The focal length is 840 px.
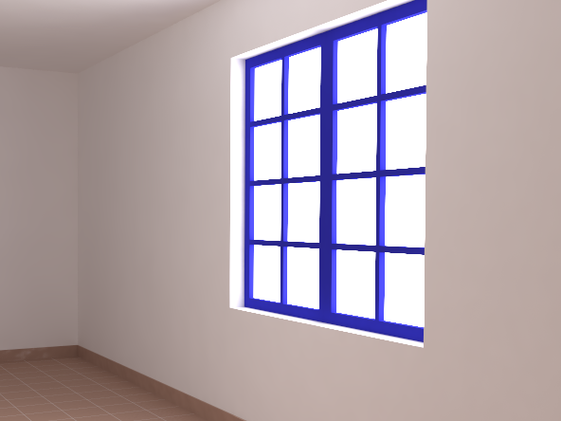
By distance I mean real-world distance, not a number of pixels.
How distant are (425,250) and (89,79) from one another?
456 cm

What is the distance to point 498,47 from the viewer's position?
3.02 m

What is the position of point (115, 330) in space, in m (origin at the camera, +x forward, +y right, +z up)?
(6.54, -1.30, -0.94)

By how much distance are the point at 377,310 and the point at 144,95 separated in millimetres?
2944

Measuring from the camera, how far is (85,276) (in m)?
7.21

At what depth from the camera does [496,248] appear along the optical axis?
3007 millimetres

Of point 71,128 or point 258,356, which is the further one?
point 71,128

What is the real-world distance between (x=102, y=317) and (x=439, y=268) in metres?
4.15

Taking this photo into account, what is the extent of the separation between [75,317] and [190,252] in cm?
253

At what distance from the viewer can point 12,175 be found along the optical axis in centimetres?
714

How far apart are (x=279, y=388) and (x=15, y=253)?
3.65 metres

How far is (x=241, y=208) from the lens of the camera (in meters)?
4.87

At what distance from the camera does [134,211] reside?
619 centimetres

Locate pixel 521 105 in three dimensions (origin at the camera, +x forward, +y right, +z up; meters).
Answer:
(2.92, 0.83, 0.36)

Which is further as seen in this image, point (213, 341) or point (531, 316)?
point (213, 341)

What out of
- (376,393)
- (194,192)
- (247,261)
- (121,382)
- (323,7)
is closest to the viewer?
(376,393)

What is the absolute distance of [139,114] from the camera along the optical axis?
240 inches

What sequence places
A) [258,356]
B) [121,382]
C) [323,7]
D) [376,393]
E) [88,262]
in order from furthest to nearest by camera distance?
[88,262], [121,382], [258,356], [323,7], [376,393]

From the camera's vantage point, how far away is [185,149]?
212 inches

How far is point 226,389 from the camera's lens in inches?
191

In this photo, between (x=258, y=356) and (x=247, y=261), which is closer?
(x=258, y=356)

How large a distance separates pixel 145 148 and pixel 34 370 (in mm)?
2115

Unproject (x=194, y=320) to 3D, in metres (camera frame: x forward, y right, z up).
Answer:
(5.24, -0.54, -0.69)
